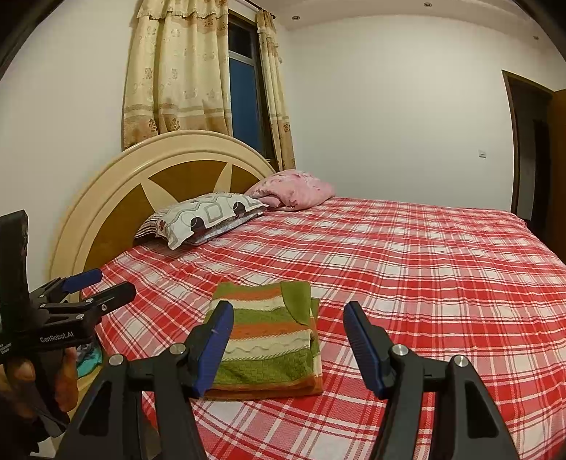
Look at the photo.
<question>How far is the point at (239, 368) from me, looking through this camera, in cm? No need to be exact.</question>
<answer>29 centimeters</answer>
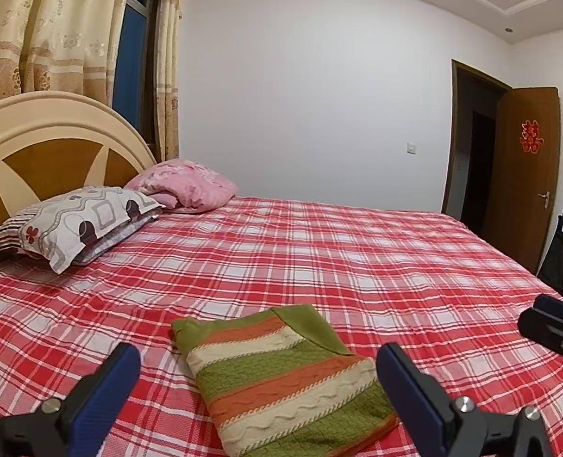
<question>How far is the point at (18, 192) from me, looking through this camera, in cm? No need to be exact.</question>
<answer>67 centimeters</answer>
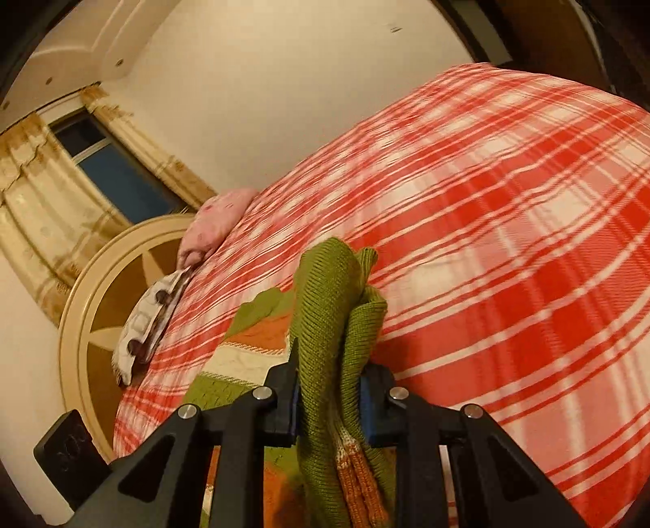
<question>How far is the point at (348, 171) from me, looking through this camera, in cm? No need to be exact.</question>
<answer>52 centimeters</answer>
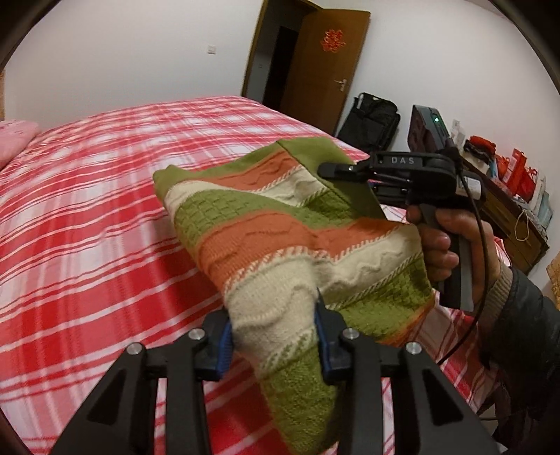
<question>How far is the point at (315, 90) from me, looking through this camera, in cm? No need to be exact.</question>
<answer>207 centimeters</answer>
